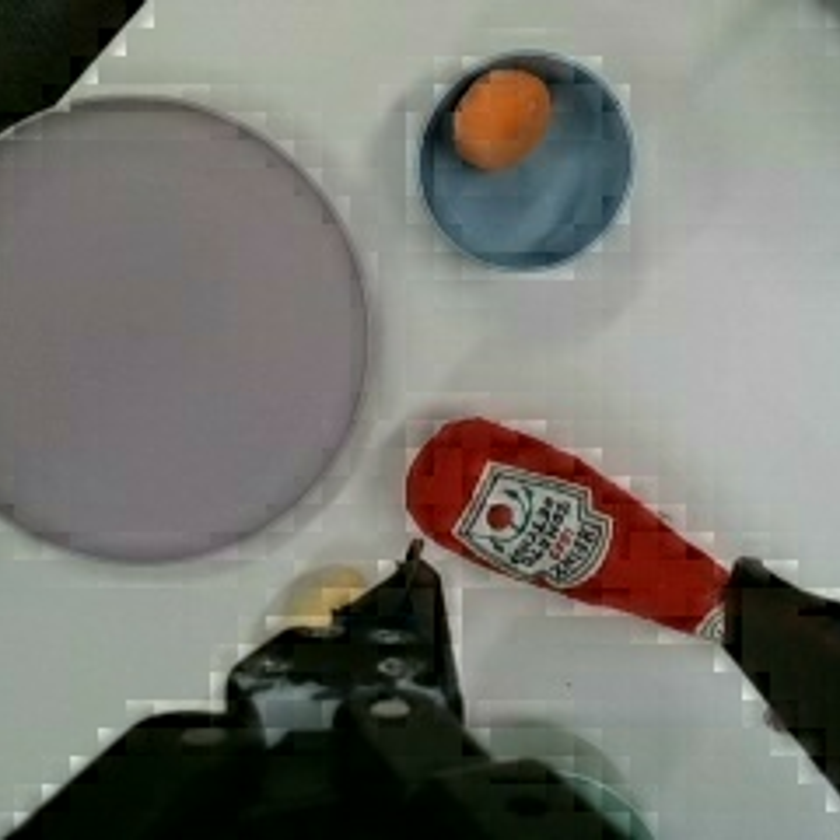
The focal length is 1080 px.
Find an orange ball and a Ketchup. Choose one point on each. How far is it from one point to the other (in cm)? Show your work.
Orange ball: at (502, 113), depth ≈ 56.1 cm
Ketchup: at (558, 533), depth ≈ 54.7 cm
Difference in the image plane ≈ 21.8 cm
Depth difference = 56.1 − 54.7 = 1.4 cm
Total distance = √(difference in the image plane² + depth difference²) = √(21.8² + 1.4²) = 21.8 cm
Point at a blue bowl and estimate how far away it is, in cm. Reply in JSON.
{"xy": [533, 166], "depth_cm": 57.2}
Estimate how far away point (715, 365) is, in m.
0.594
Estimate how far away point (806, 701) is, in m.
0.152
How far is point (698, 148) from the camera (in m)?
0.594
